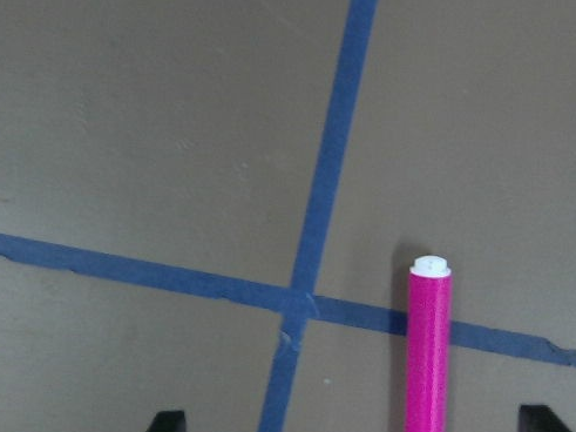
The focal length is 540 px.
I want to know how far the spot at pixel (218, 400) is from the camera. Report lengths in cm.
~22.1 centimeters
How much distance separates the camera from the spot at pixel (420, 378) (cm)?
~20.7 centimeters
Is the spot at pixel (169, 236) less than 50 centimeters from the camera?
yes
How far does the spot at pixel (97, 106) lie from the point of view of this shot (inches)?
~8.1 inches
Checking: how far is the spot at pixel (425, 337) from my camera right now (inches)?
~8.0 inches
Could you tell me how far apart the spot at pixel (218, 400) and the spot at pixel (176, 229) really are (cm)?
~7.2 centimeters
